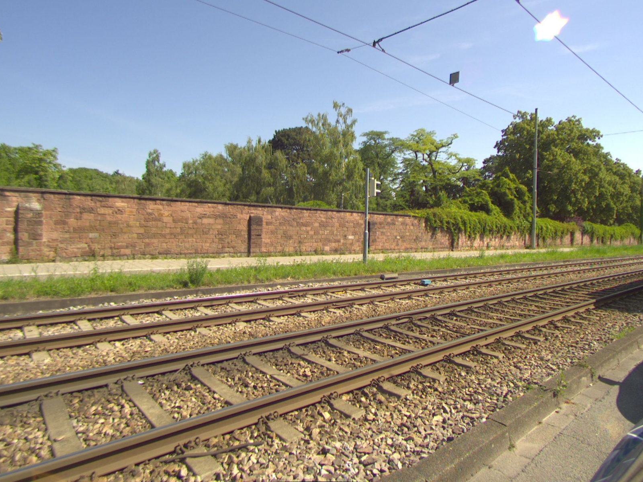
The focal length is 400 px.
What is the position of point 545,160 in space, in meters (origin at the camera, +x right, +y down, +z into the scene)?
(26.60, -9.26, 47.39)

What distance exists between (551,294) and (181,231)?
11.6 metres

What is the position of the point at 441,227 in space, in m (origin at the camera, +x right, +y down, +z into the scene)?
(7.35, -0.83, 24.49)

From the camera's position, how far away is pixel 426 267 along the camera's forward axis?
1385cm

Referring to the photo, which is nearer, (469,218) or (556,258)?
(556,258)

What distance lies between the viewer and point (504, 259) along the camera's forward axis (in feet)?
58.8

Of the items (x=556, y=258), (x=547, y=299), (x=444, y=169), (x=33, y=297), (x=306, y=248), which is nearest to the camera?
(x=33, y=297)

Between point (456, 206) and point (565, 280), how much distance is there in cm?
1468

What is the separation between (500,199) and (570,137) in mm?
24224

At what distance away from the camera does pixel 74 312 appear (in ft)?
20.4

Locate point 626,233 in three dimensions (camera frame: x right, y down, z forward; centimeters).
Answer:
(4631, -107, 6079)

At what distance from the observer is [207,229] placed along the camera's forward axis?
14729 millimetres

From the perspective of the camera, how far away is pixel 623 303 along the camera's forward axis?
893 cm

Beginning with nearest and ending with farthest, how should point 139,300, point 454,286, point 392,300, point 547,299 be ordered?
point 139,300, point 392,300, point 547,299, point 454,286

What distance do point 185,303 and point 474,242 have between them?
934 inches

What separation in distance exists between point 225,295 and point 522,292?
7.00 meters

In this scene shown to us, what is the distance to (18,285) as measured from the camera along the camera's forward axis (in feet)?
23.0

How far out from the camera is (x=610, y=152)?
63.9 m

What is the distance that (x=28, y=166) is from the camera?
6095cm

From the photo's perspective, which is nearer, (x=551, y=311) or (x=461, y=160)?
(x=551, y=311)

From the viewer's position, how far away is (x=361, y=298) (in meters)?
8.27

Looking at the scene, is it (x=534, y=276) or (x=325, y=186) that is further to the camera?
(x=325, y=186)

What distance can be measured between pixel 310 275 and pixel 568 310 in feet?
19.0
